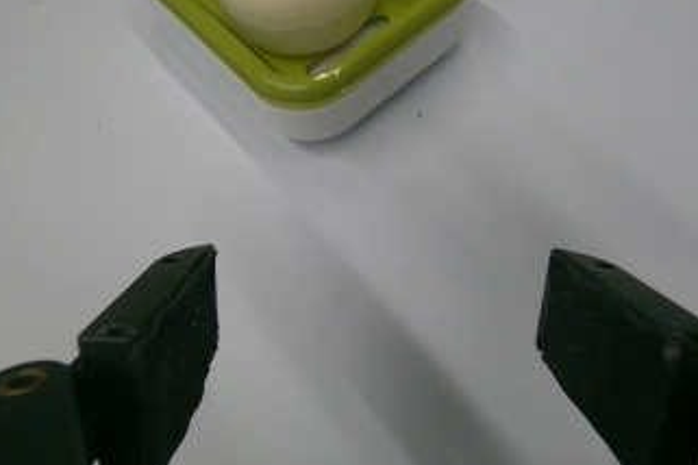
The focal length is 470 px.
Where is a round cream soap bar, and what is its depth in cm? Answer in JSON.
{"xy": [296, 16], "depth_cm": 16.8}
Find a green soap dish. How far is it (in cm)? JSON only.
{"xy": [312, 92], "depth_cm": 15.4}
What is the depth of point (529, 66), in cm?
18.4
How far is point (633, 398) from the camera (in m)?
0.07
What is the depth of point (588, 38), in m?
0.19
